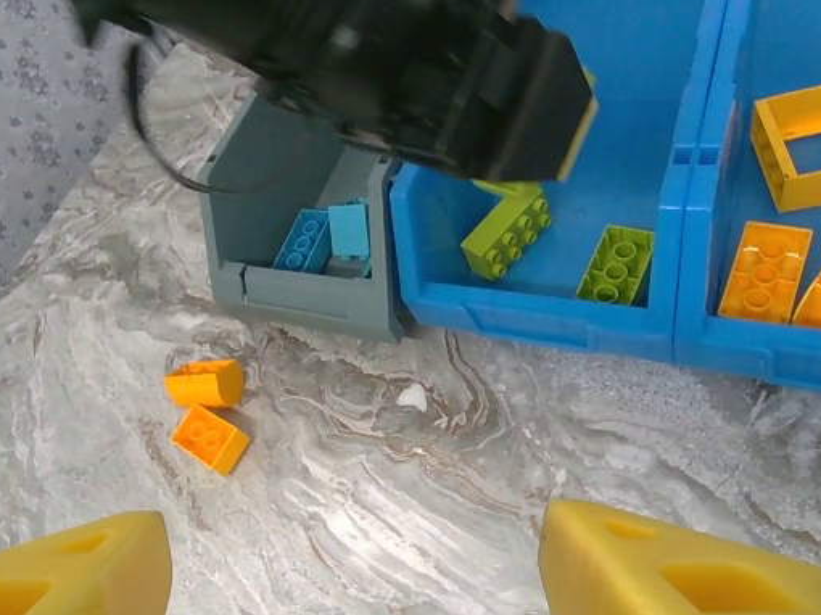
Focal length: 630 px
Where is the bright blue bin at (538, 322) left-right relative to the gripper fingers, and how far, in m? Return JSON. Positive means right. Answer: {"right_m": 0.11}
Where is the orange bricks at (767, 266) left-right relative to the gripper fingers, and how far, in m? Return JSON. Positive means right. Answer: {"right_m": 0.23}
Where is the grey-blue bin at (305, 300) left-right relative to the gripper fingers, and how far, in m? Return JSON. Positive means right. Answer: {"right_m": -0.03}
From the tips of the fingers, how far forward along the approach axis is the bright blue bin at (538, 322), in m? Return JSON. Answer: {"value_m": 0.24}
